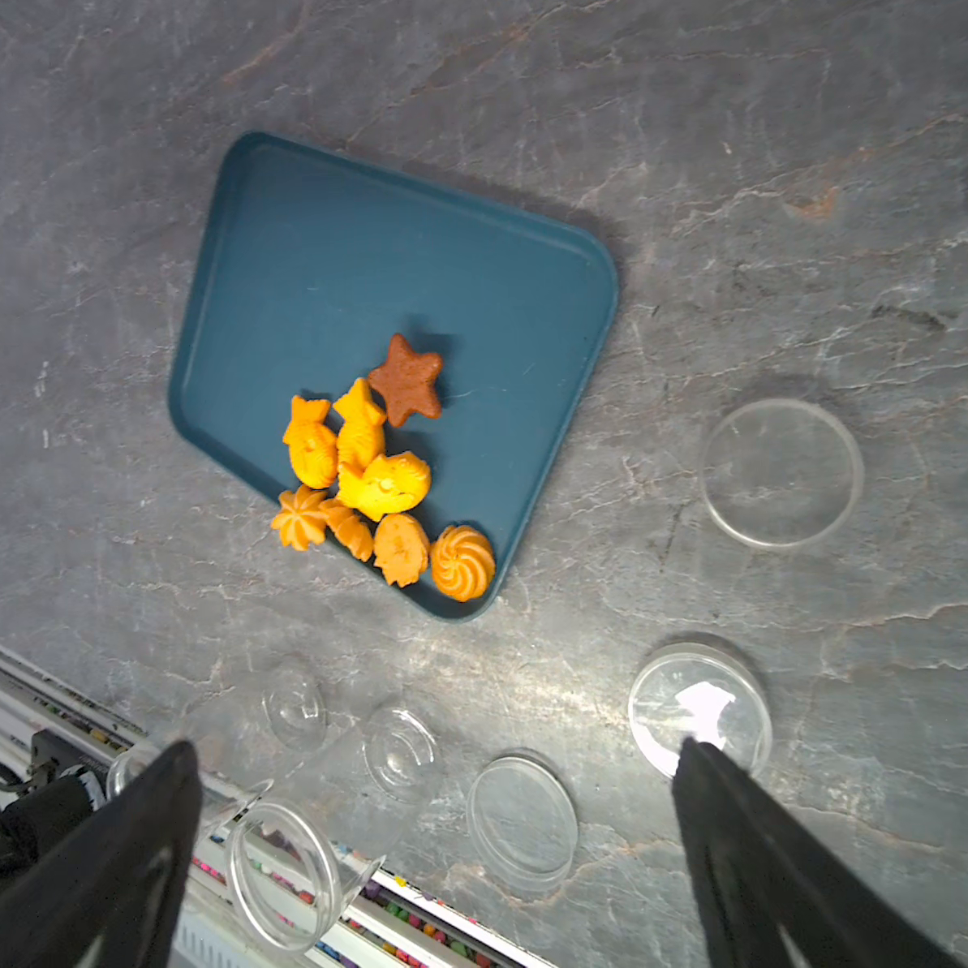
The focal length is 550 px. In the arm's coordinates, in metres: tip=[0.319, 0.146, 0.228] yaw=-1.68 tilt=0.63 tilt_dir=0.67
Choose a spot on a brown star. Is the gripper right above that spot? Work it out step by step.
Brown star: pixel (402, 381)
Where the gripper would land: (627, 561)
Offset right in the picture: about -0.128 m
Offset up in the picture: about 0.093 m
Picture right, in the arm's axes = (cos(yaw), sin(yaw)) = (cos(-1.68), sin(-1.68)) = (-0.109, -0.994)
Picture up, in the arm's axes = (-sin(yaw), cos(yaw)) = (0.994, -0.109)
Move = offset right * picture right + offset up * picture up = -0.128 * (-0.109, -0.994) + 0.093 * (0.994, -0.109) = (0.106, 0.117) m
Target = tip + move = (0.319, 0.146) + (0.106, 0.117) = (0.425, 0.263) m
Distance to move = sqrt(0.106^2 + 0.117^2) = 0.158 m
Lined up (within 0.02 m)? 0.158 >= 0.02, so no
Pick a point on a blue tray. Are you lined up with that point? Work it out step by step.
Blue tray: pixel (347, 252)
Where the gripper would land: (627, 561)
Offset right in the picture: about -0.181 m
Offset up in the picture: about 0.177 m
Picture right, in the arm's axes = (cos(yaw), sin(yaw)) = (cos(-1.68), sin(-1.68)) = (-0.109, -0.994)
Picture up, in the arm's axes = (-sin(yaw), cos(yaw)) = (0.994, -0.109)
Move = offset right * picture right + offset up * picture up = -0.181 * (-0.109, -0.994) + 0.177 * (0.994, -0.109) = (0.196, 0.161) m
Target = tip + move = (0.319, 0.146) + (0.196, 0.161) = (0.515, 0.307) m
Distance to move = sqrt(0.196^2 + 0.161^2) = 0.254 m
Lined up (within 0.02 m)? 0.254 >= 0.02, so no
